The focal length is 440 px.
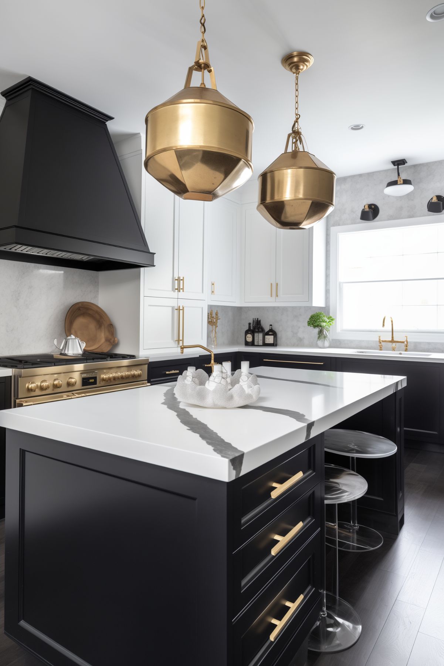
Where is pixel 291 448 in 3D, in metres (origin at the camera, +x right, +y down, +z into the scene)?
(0.21, 0.34, 1.31)

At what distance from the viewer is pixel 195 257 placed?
13.9 ft

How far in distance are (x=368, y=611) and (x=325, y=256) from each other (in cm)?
392

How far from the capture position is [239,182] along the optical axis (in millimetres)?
1412

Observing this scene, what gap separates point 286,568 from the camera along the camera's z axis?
1.31 metres

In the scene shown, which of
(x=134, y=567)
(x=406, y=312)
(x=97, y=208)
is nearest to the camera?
(x=134, y=567)

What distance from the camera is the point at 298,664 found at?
4.91 feet

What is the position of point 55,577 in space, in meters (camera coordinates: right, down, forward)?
(-0.53, 0.77, 1.39)

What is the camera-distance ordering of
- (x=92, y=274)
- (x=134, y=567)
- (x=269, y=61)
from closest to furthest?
(x=134, y=567)
(x=269, y=61)
(x=92, y=274)

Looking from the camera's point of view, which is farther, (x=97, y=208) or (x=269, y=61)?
(x=97, y=208)

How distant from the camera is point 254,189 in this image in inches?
199

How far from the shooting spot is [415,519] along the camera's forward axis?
2.64 meters

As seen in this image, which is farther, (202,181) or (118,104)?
(118,104)

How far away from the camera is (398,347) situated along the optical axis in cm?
466

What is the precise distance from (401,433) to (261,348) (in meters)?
2.46

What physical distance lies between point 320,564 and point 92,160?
3010 mm

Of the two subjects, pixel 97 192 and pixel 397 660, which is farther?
pixel 97 192

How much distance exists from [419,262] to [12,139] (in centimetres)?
391

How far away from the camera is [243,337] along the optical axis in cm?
572

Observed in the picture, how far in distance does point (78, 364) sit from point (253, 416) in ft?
6.24

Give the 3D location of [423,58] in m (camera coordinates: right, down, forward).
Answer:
(1.23, -1.68, 2.69)

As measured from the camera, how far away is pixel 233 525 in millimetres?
1033

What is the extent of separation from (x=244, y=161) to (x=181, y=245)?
282 centimetres
